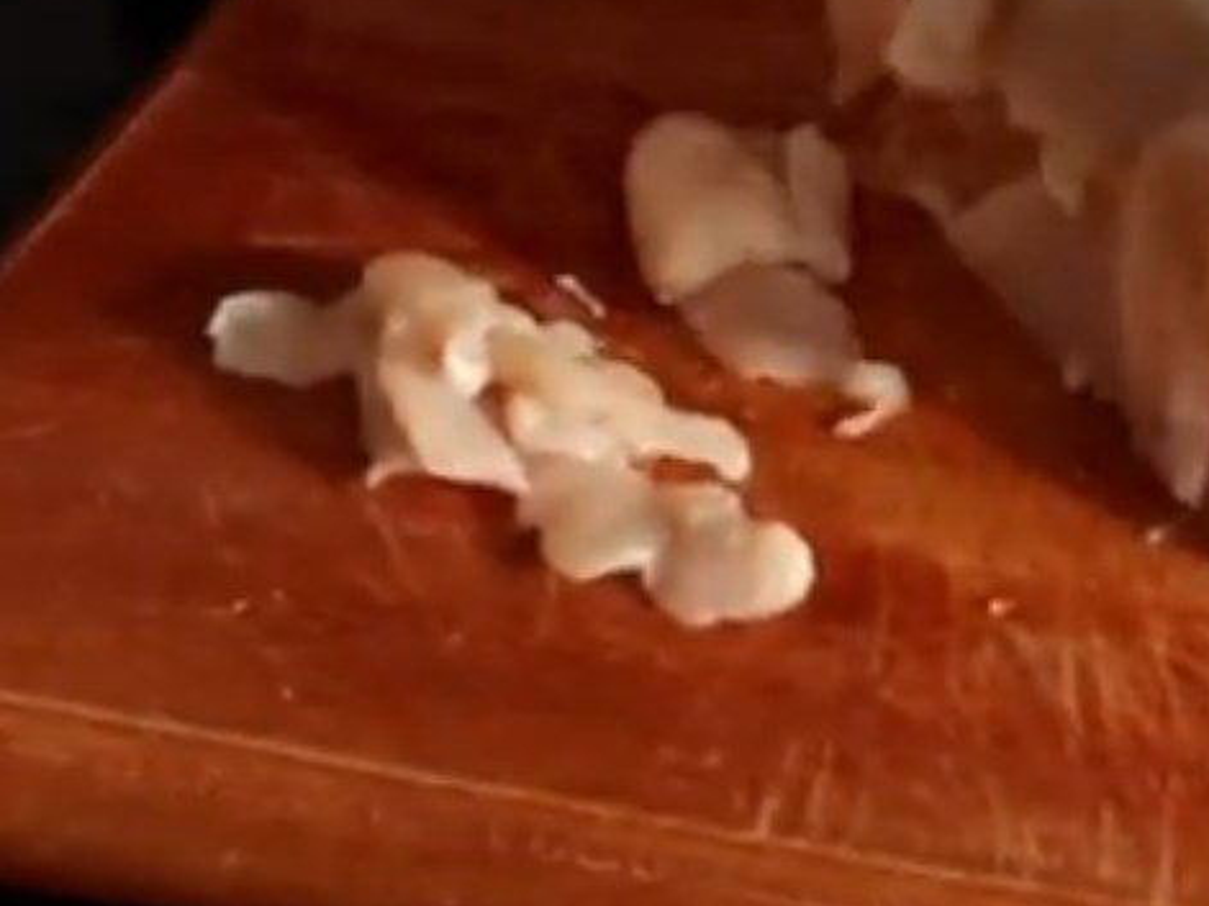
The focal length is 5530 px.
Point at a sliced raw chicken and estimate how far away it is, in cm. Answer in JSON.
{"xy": [542, 422], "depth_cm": 58.3}
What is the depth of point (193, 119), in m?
0.648
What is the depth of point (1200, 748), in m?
0.552
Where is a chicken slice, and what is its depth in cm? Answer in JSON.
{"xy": [1205, 155], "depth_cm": 58.0}
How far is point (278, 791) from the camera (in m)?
0.537
